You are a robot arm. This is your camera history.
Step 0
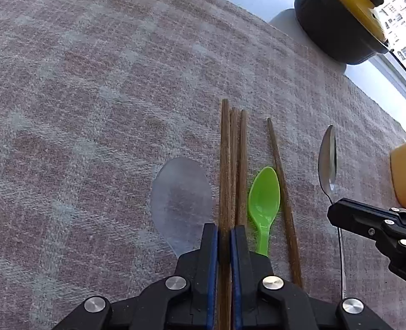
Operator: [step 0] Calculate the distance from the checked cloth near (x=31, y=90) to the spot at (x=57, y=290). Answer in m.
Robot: 0.116 m
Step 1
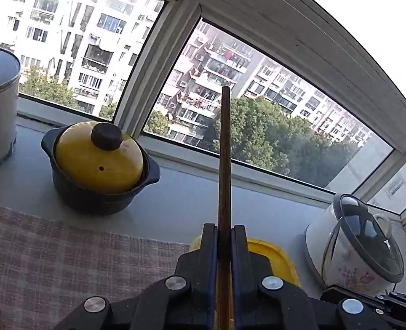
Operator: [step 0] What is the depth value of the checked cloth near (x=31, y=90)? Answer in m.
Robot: 0.131 m
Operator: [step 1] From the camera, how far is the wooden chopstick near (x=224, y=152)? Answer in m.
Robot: 0.142 m
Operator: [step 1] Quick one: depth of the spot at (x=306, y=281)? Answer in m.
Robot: 0.502 m
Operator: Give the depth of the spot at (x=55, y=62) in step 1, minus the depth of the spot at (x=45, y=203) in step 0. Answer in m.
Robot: 0.313 m
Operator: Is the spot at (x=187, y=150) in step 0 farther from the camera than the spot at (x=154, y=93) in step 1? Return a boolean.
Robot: False
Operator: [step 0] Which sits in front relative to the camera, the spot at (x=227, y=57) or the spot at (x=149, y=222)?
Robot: The spot at (x=149, y=222)
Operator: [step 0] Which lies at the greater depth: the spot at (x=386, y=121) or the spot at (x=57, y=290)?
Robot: The spot at (x=386, y=121)
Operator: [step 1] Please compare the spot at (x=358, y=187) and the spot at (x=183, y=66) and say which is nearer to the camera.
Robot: The spot at (x=183, y=66)
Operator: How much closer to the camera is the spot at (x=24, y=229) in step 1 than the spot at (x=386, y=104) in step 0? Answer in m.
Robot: 0.074 m
